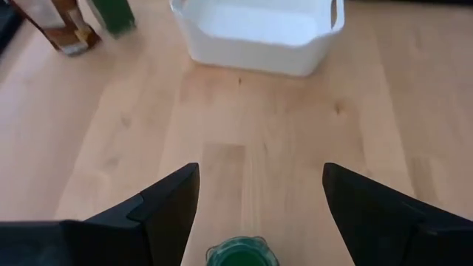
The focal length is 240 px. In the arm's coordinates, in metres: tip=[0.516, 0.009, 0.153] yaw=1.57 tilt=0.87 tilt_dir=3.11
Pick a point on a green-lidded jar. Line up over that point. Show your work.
Green-lidded jar: pixel (245, 250)
Where the gripper would land: (244, 228)
Error right in the picture ≈ -0.005 m
Error up in the picture ≈ -0.027 m
Picture right, in the arm's axes = (cos(yaw), sin(yaw)) = (cos(1.57), sin(1.57)) = (0.001, 1.000)
Picture up, in the arm's axes = (-sin(yaw), cos(yaw)) = (-1.000, 0.001)
Move = error right * picture right + error up * picture up = -0.005 * (0.001, 1.000) + (-0.027) * (-1.000, 0.001) = (0.027, -0.005) m
Goal = tip + move = (0.516, 0.009) + (0.027, -0.005) = (0.543, 0.004) m
Distance to move = sqrt(0.027^2 + (-0.005)^2) = 0.027 m
Lined up before the move (within 0.02 m)? 0.027 >= 0.02, so no
